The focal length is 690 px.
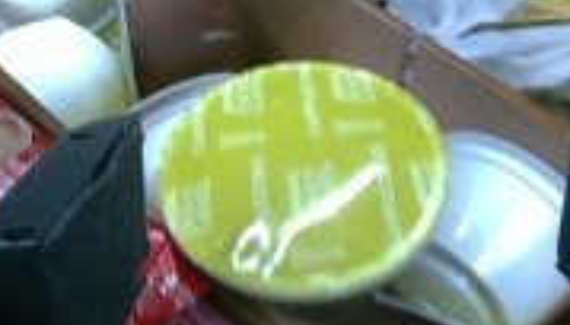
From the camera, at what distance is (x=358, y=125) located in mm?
129

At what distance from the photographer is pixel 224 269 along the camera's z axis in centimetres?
11.3

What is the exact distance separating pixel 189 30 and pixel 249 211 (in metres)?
0.07

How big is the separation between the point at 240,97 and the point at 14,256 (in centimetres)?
7.9

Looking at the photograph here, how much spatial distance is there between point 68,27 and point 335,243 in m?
0.11

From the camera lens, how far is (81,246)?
0.227 feet

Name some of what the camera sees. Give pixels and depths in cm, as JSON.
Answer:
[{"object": "yellow capsule", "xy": [304, 176], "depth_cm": 12.3}]

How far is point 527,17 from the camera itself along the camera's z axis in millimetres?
165

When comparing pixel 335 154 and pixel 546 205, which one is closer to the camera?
pixel 335 154

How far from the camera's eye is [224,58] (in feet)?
0.59

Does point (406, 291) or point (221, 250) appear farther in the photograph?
point (406, 291)

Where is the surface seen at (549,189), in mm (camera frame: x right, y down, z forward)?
(57, 6, 148)

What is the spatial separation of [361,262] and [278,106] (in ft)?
0.12

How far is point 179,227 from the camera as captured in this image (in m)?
0.12

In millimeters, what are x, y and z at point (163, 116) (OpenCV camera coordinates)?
(-28, -11, 161)

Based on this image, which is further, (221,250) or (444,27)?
(444,27)

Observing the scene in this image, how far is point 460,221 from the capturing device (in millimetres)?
150

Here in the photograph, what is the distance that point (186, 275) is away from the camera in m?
0.12
